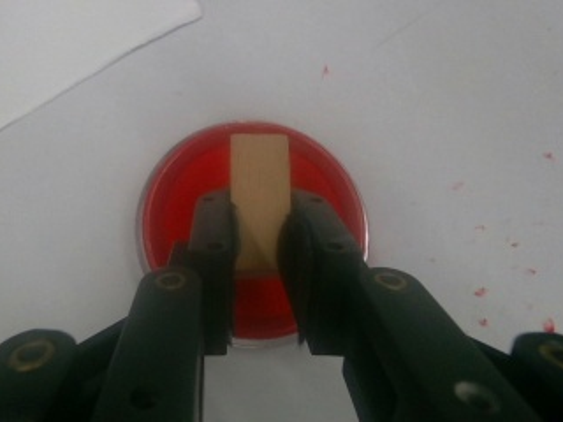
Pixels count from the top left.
Could you tell me whether the small tan wooden block would fit into a gap 1 inch wide?
Yes

What's the depth to the small tan wooden block?
Around 3.8 inches

